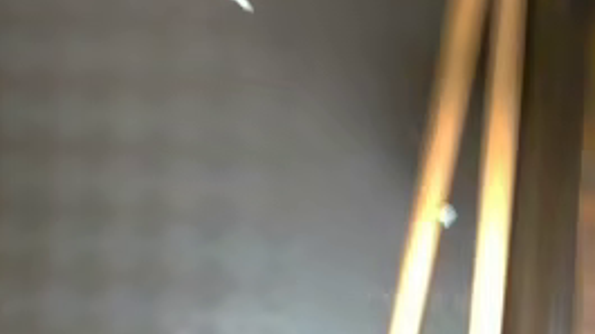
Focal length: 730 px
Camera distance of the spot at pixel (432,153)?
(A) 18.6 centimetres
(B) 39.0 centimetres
A
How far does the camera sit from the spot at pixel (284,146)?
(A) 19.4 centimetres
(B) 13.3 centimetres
A
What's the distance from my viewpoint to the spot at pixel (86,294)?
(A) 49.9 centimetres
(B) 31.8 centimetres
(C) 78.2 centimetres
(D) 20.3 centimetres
D
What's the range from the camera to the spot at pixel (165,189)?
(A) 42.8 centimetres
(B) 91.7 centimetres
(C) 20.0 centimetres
C
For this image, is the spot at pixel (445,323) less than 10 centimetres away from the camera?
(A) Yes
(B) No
B
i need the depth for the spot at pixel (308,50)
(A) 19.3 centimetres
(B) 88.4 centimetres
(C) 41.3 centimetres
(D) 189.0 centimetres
A
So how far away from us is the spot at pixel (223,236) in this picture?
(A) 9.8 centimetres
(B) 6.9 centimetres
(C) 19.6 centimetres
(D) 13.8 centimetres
C
